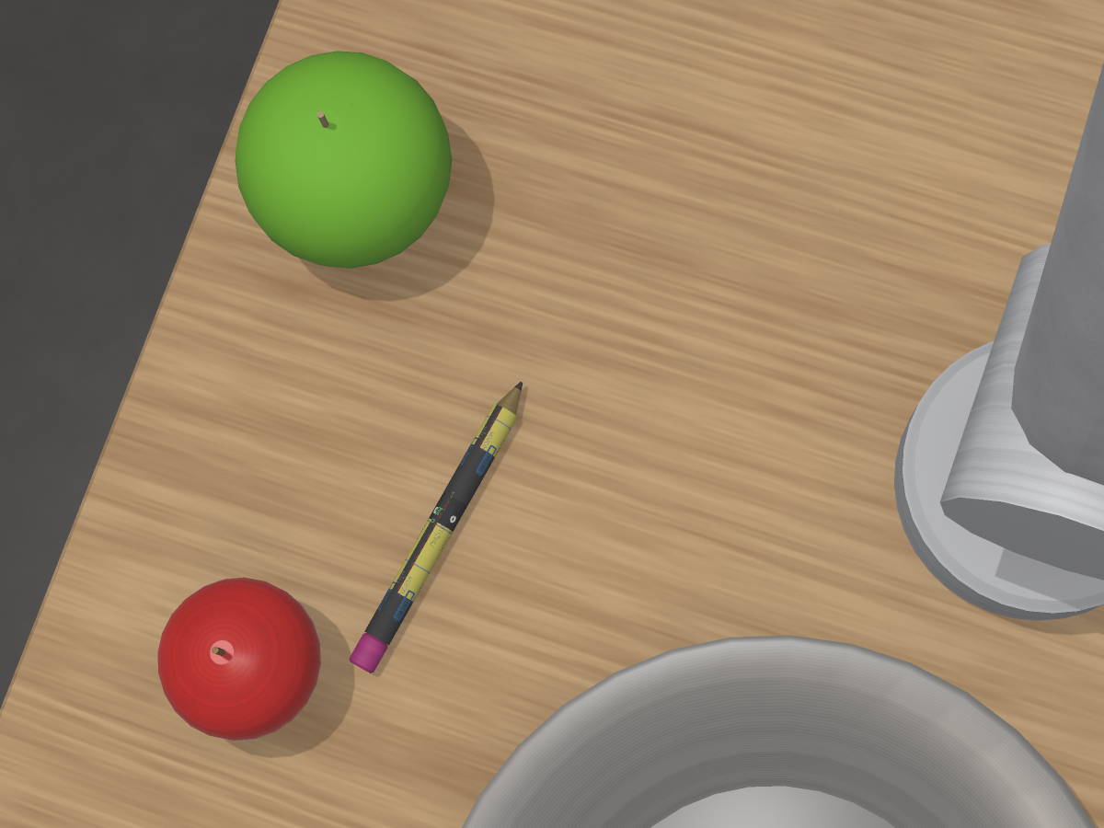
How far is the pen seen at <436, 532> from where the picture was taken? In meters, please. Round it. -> approx. 0.70m
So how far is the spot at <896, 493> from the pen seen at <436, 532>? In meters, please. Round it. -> approx. 0.18m
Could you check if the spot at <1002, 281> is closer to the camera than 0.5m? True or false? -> false
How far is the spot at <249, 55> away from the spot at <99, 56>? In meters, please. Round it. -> approx. 0.15m
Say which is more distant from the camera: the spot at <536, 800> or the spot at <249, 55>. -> the spot at <249, 55>
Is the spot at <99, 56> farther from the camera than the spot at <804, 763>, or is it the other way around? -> the spot at <99, 56>
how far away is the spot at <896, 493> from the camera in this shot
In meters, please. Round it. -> approx. 0.70m
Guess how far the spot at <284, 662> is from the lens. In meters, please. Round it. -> approx. 0.66m
